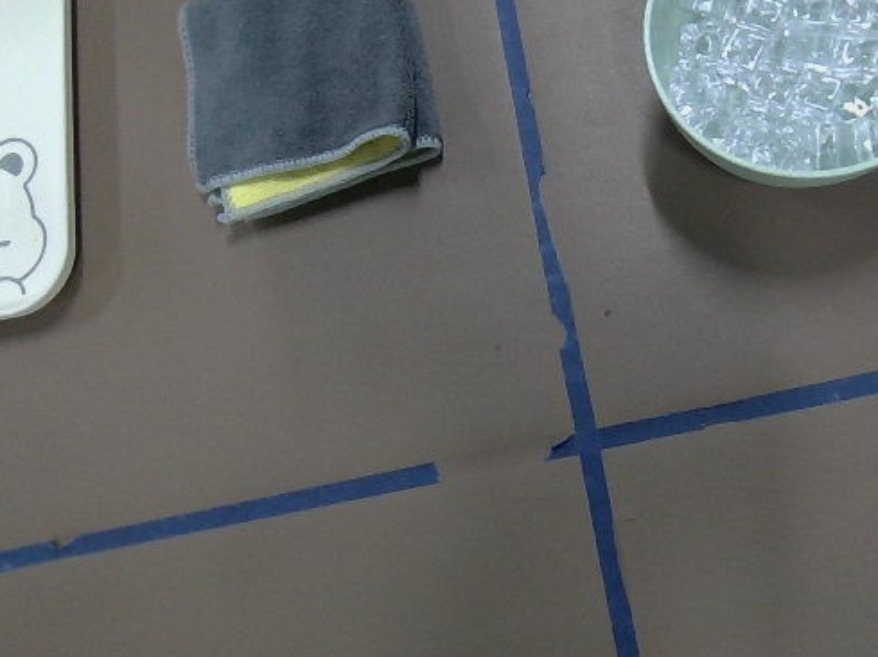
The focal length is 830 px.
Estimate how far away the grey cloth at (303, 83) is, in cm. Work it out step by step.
Physical size ≈ 12.5 cm
Edge pixels: (189, 112), (425, 54)
Size in the image = √((425 − 189)² + (112 − 54)²) = 243 px
Distance from the camera = focal length × physical size / size in the image = 830 × 12.5 / 243 = 42.7 cm
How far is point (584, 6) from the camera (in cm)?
41.9
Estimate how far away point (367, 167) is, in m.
0.41
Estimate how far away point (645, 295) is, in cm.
38.8
